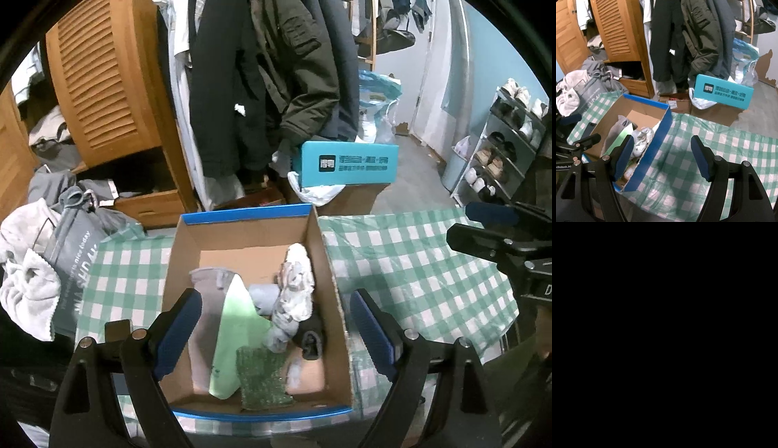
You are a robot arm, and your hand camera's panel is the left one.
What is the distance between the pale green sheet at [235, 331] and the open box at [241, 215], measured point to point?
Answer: about 184mm
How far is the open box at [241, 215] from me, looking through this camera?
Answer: about 344mm
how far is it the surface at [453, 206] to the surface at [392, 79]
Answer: about 1080mm
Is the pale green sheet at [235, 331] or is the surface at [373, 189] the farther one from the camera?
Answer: the surface at [373, 189]
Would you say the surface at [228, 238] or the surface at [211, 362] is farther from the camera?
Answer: the surface at [228, 238]
